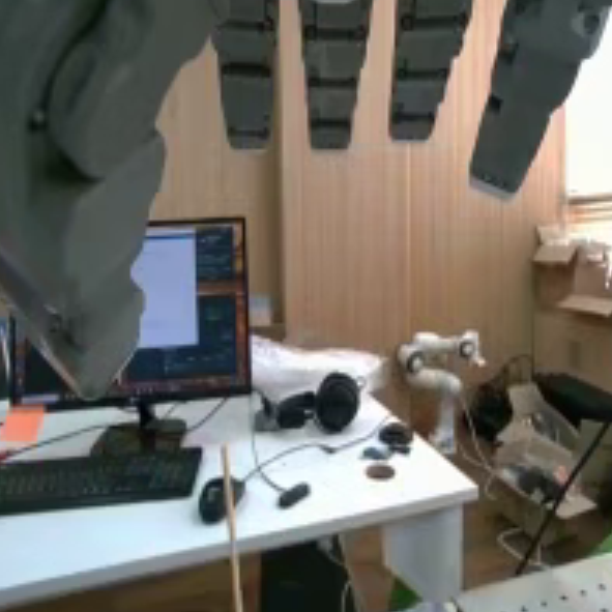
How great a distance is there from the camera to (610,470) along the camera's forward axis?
1.98 metres

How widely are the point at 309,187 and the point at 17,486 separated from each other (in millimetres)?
1950

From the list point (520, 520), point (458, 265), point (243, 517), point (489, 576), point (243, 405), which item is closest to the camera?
point (243, 517)

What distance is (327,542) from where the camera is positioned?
1.14m

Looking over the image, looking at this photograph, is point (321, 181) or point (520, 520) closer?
point (520, 520)

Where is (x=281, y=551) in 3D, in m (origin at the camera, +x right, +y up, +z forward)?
(-0.064, -0.477, 1.109)

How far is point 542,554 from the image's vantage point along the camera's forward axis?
1.89 meters

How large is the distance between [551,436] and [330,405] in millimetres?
1717

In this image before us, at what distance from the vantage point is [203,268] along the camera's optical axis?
3.291 ft

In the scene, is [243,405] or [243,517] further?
[243,405]

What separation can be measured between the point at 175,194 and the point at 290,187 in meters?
0.70

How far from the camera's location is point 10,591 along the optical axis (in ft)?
1.98

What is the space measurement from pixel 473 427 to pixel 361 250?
121.0cm

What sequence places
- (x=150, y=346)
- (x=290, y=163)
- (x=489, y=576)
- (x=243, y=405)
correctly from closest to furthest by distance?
(x=150, y=346) < (x=243, y=405) < (x=489, y=576) < (x=290, y=163)

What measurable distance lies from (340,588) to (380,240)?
189.1cm

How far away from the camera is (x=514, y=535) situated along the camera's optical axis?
6.649 feet

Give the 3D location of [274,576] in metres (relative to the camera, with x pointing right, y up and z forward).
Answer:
(-0.075, -0.491, 1.035)

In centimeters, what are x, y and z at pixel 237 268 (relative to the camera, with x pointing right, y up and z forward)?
(-16.2, 6.7, 101.0)

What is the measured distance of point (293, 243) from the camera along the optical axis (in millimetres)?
2506

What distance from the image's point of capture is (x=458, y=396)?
102.02 inches

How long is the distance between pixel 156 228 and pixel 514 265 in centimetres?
271.1

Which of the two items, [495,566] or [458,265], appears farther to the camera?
[458,265]

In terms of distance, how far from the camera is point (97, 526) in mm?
723
